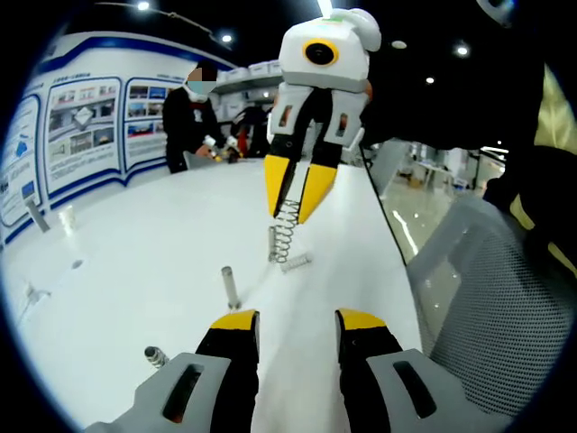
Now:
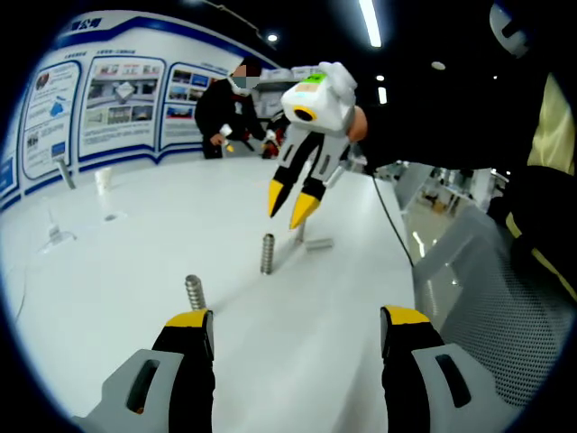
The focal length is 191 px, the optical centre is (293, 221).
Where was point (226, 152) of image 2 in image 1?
[190, 164]
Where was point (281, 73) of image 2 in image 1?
[239, 73]
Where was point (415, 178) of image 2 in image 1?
[389, 158]
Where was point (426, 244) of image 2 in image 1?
[409, 222]
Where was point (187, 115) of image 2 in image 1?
[148, 130]
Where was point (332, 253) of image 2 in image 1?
[311, 267]
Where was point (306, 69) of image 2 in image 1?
[263, 66]
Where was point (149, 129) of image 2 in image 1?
[112, 152]
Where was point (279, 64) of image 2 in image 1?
[236, 64]
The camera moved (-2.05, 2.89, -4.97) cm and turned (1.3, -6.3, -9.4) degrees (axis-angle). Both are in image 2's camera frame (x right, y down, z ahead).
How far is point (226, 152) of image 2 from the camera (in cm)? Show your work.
Same point in image 1: (190, 164)
Lens distortion: too large to triangulate
Depth ≈ 136.8 cm
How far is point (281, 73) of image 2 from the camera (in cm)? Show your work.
Same point in image 1: (239, 73)
Lens distortion: too large to triangulate
Depth ≈ 206.9 cm
